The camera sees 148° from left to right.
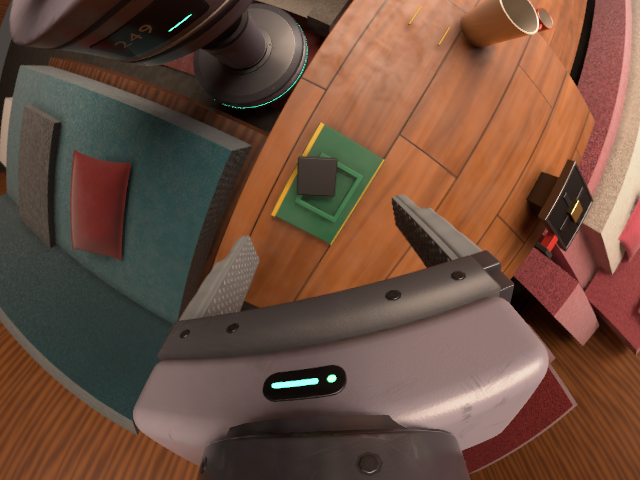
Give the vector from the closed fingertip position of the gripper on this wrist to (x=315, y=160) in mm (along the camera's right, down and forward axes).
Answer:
(-8, -95, 124)

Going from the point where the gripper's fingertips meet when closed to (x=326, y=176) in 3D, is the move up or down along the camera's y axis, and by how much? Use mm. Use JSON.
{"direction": "up", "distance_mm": 76}

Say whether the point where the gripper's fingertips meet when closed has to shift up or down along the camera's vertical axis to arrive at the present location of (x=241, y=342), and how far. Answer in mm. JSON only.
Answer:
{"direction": "down", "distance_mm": 37}

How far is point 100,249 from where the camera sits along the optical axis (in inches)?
24.19

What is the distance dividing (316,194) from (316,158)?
49 millimetres

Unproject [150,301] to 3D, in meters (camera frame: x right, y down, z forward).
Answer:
(-0.673, 0.244, 0.805)

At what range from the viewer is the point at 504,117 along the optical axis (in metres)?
0.298

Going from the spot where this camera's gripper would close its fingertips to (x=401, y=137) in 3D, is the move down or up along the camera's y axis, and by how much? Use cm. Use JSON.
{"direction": "up", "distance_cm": 14.0}

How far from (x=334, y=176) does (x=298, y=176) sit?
0.155 feet

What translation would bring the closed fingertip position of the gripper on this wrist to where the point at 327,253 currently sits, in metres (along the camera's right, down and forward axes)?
(0.010, 0.029, 0.214)

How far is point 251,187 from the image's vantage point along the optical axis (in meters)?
0.353

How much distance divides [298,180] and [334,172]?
4.9 cm

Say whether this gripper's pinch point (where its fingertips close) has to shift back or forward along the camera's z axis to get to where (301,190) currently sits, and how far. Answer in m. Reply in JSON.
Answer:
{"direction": "forward", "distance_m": 0.140}

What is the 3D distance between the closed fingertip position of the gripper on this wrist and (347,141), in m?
0.184

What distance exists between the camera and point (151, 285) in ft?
2.530

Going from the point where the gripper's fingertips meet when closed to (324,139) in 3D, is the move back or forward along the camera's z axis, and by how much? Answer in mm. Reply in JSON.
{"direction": "forward", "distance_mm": 129}

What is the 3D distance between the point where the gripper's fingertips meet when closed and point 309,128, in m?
0.199

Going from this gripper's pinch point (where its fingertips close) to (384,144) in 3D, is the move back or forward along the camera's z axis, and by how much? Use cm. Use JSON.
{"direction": "forward", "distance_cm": 14.2}

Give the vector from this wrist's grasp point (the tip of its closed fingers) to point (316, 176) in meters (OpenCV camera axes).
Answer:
(-0.006, -0.076, 0.133)

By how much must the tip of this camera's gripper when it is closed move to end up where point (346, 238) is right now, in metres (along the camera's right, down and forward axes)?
(0.040, 0.005, 0.203)
